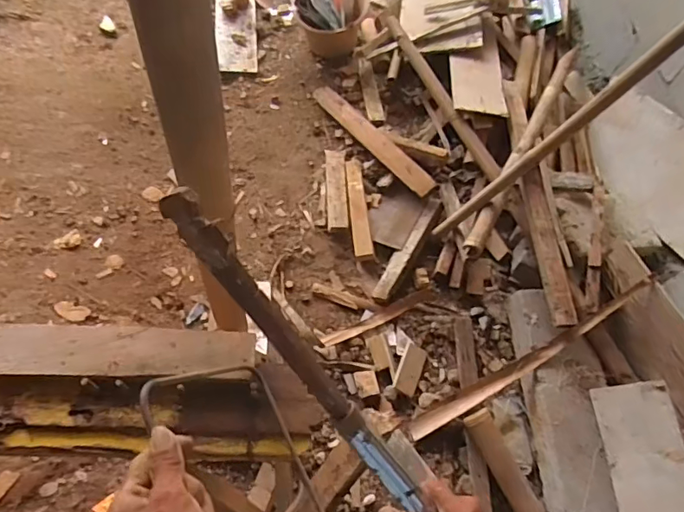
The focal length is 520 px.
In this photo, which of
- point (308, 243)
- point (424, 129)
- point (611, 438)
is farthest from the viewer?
point (424, 129)

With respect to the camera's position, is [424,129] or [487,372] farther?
[424,129]

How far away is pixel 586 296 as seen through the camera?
4.685 feet

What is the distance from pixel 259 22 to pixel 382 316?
51.48 inches

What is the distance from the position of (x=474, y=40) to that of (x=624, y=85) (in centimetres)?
92.5

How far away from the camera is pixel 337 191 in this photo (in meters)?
1.689

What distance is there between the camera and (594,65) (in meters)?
1.899

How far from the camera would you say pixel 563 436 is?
129.2 centimetres

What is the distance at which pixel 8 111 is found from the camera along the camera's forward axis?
175.5 centimetres

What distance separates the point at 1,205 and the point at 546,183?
164.9 centimetres

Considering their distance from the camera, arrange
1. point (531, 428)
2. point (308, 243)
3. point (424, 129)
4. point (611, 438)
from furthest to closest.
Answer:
point (424, 129) → point (308, 243) → point (531, 428) → point (611, 438)

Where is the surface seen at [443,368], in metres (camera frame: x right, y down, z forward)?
(0.293, 0.325, 1.491)

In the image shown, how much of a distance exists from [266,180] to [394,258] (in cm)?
51.2

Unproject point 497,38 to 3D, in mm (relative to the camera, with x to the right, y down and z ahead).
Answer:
(570, -799, 1901)

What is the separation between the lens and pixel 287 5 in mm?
2151

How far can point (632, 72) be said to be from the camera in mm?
988

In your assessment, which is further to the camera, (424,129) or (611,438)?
(424,129)

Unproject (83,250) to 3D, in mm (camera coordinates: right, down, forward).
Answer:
(-778, -17, 1561)

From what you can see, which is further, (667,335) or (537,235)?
(537,235)

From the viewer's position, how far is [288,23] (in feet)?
6.777

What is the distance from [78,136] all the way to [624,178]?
5.876ft

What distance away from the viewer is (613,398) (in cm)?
126.7

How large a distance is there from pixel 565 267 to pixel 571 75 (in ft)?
2.688
